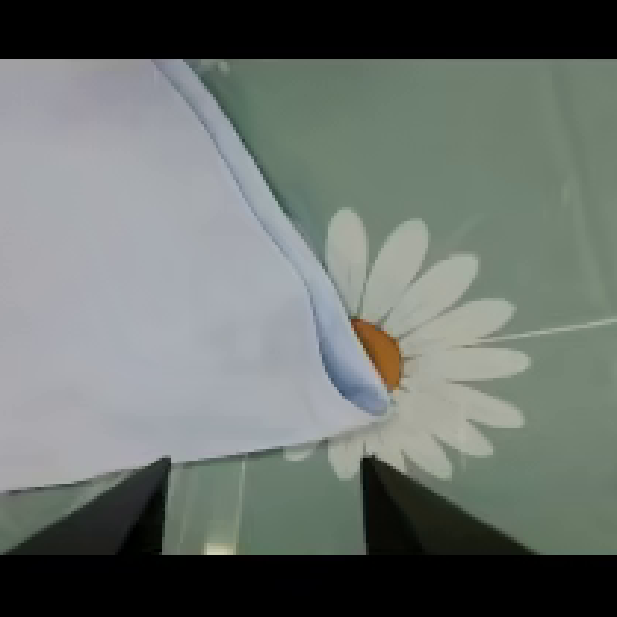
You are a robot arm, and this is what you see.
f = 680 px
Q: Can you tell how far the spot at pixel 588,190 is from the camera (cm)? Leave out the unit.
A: 22.1
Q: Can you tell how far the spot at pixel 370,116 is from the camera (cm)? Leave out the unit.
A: 22.6
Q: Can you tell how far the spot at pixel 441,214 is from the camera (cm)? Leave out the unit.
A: 23.5
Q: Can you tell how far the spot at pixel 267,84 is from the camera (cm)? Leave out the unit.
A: 22.9
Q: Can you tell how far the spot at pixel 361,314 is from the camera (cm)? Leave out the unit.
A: 26.0
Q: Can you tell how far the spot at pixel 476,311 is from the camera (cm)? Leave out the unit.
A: 24.8
